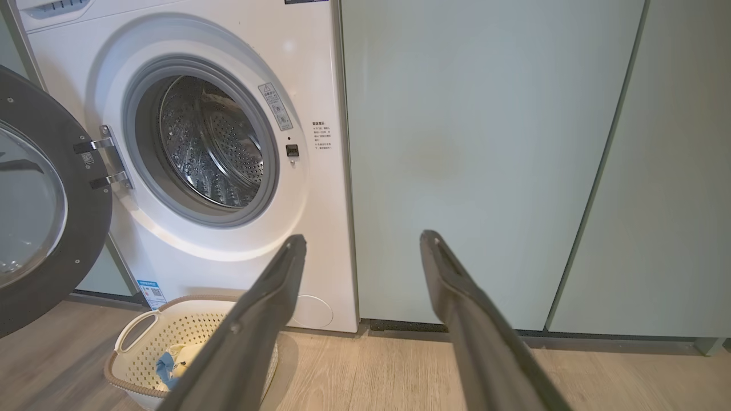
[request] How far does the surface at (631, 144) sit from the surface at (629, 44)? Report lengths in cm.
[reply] 15.1 cm
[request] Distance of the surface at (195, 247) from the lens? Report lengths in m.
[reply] 0.650 m
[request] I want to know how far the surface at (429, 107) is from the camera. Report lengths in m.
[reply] 0.441 m
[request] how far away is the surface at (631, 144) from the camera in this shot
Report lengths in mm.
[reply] 429 mm
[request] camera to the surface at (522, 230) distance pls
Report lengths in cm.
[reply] 51.4 cm
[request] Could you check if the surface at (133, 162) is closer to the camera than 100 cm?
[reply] yep
